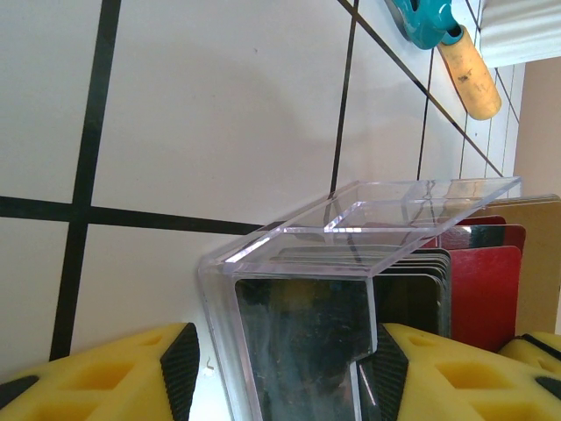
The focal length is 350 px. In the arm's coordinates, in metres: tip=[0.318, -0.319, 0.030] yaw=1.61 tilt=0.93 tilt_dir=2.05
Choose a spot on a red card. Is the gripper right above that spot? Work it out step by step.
Red card: pixel (486, 274)
Spot straight below the gripper: (269, 333)
Error right in the picture ≈ 0.059 m
Error up in the picture ≈ 0.012 m
Picture right, in the arm's axes = (cos(yaw), sin(yaw)) = (cos(1.61), sin(1.61)) = (-0.039, 0.999)
Picture up, in the arm's axes = (-sin(yaw), cos(yaw)) = (-0.999, -0.039)
Move = error right × picture right + error up × picture up = 0.059 × (-0.039, 0.999) + 0.012 × (-0.999, -0.039) = (-0.014, 0.058) m
Goal = tip + move = (0.318, -0.319) + (-0.014, 0.058) = (0.304, -0.261) m
Length of the move = √((-0.014)² + 0.058²) = 0.060 m
Lined up (within 0.02 m)? 0.060 ≥ 0.02, so no
